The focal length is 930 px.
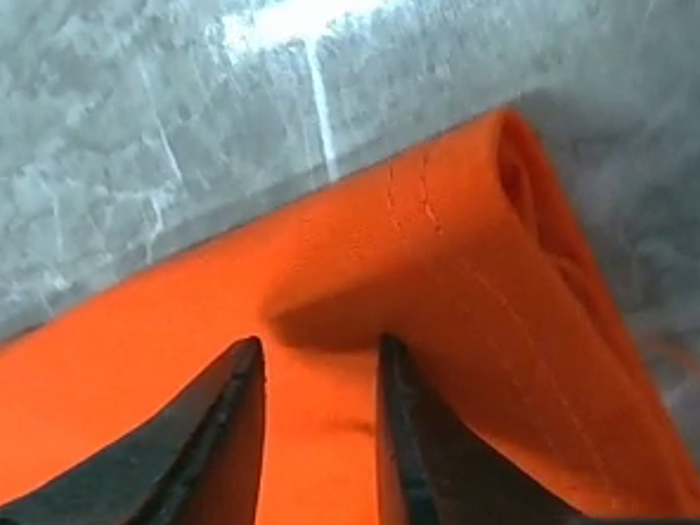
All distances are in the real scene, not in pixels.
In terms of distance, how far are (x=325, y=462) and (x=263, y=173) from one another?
2.01 inches

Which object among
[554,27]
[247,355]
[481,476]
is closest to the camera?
[481,476]

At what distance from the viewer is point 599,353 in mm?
128

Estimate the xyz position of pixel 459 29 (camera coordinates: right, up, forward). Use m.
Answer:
(0.015, 0.031, 0.124)

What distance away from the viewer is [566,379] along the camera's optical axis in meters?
0.13

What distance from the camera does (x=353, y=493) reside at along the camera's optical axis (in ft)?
0.53

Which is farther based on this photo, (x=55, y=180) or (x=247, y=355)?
(x=55, y=180)

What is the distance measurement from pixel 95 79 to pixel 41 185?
2.9 centimetres

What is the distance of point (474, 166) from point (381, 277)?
0.02 meters

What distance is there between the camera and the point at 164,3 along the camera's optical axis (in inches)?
5.71

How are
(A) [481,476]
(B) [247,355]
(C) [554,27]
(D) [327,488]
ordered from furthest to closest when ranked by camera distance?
(D) [327,488]
(B) [247,355]
(C) [554,27]
(A) [481,476]

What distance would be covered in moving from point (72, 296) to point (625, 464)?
0.368 ft

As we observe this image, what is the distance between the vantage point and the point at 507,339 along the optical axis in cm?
13.3

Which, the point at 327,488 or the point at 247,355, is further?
the point at 327,488

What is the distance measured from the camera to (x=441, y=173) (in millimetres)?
127

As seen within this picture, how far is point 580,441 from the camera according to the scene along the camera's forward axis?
0.14 meters

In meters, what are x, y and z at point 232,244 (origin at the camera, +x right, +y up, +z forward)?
(-0.020, 0.003, 0.155)

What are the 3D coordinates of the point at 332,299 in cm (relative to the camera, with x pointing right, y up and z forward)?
(-0.3, -0.6, 14.4)

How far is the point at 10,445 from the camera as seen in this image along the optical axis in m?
0.20

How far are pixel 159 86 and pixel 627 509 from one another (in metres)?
0.10

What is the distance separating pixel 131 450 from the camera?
98 millimetres

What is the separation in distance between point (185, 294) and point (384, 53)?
0.06m
